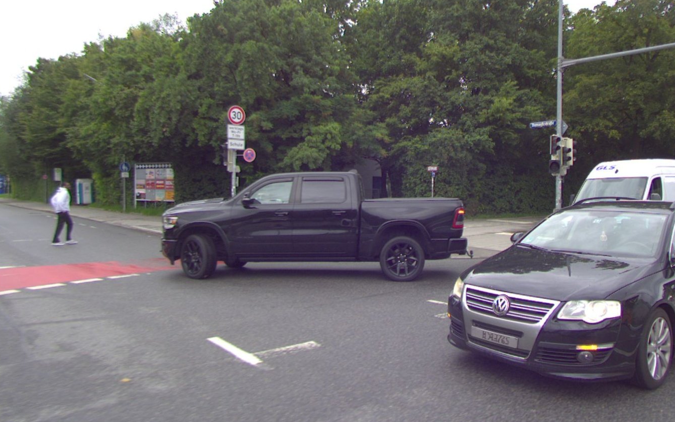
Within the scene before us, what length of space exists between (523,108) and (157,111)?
17372mm

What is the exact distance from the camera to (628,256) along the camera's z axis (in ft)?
13.4

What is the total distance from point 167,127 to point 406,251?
17.1 meters

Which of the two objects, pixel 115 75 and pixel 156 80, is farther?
pixel 115 75

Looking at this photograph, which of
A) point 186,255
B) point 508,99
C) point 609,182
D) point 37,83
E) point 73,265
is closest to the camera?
point 186,255

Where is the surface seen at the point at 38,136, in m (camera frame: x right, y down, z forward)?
(-24.55, -5.95, 42.89)

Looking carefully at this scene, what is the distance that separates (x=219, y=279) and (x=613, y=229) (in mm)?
6377

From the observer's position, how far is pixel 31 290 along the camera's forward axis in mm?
7961

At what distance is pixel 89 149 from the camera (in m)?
34.8

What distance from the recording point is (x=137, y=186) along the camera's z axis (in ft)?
105

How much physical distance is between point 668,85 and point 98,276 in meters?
25.2

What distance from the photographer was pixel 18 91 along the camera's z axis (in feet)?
173

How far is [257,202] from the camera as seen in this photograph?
30.0ft

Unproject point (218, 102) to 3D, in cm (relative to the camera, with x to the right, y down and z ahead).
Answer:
(-568, -502, 2436)

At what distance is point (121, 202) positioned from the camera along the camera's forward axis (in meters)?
34.4

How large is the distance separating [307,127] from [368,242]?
52.3 feet

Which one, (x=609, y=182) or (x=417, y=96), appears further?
(x=417, y=96)

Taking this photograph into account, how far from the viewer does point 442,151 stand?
23.6 meters

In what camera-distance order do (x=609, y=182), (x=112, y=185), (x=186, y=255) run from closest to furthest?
(x=186, y=255) < (x=609, y=182) < (x=112, y=185)

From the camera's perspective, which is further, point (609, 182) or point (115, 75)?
point (115, 75)

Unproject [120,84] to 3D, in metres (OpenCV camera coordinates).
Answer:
(-10.95, -6.17, 25.93)

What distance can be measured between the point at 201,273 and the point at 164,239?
0.93 meters

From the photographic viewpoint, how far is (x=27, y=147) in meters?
51.0
